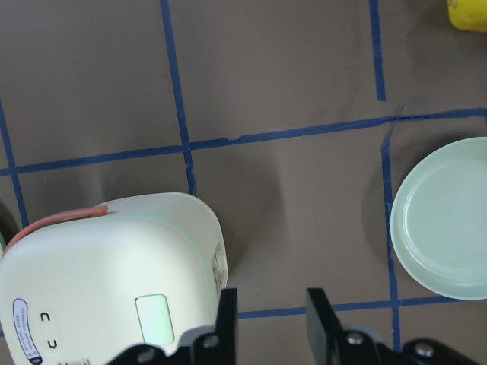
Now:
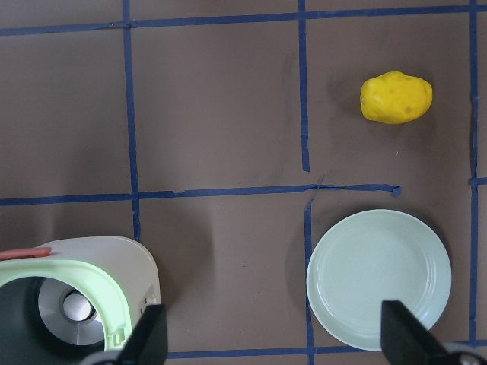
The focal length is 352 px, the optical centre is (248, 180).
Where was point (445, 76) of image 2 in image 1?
out of view
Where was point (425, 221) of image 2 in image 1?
out of view
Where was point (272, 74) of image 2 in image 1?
out of view
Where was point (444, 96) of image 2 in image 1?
out of view
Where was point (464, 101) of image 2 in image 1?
out of view
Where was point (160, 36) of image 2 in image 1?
out of view
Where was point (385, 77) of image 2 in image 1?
out of view
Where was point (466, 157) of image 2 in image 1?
out of view
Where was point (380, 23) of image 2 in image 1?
out of view
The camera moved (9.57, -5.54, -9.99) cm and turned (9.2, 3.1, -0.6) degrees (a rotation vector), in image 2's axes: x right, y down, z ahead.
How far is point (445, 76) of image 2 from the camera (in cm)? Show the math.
Match in image 1: out of view, so can't triangulate
Depth ≈ 48.6 cm
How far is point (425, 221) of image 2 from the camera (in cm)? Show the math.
Match in image 1: out of view, so can't triangulate
Depth ≈ 49.9 cm
